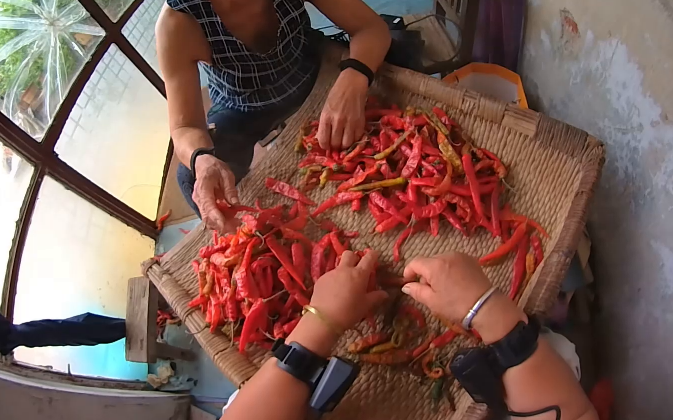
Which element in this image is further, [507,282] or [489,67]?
[489,67]

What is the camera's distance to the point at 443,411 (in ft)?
1.151

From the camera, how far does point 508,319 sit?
10.07 inches

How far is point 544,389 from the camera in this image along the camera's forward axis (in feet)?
0.711

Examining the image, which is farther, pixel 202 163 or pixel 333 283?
pixel 202 163

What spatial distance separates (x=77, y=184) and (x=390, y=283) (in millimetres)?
1032

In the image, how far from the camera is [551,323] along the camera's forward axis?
0.560 meters

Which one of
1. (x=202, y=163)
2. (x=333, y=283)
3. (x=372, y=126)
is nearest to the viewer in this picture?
(x=333, y=283)

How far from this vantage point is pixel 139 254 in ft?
3.307

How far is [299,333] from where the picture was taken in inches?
13.54

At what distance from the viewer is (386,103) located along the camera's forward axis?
56.9 cm

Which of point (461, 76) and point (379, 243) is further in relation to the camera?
point (461, 76)

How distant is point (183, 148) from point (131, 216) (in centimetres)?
70.7

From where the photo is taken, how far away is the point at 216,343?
41.7 cm

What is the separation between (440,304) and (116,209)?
113.8 cm

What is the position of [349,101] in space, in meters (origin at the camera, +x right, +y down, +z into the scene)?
(0.024, -0.182, 0.494)

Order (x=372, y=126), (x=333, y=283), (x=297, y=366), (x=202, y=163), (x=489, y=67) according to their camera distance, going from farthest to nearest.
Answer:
(x=489, y=67)
(x=372, y=126)
(x=202, y=163)
(x=333, y=283)
(x=297, y=366)

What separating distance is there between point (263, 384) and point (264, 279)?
0.168 metres

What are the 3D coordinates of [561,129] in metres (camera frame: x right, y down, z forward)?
(0.349, -0.119, 0.368)

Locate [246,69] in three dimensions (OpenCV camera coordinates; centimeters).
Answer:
(-19.7, -31.2, 61.1)

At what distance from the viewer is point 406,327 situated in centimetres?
41.6

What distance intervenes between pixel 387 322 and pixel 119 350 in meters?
0.891

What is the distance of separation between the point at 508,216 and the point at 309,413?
1.329ft
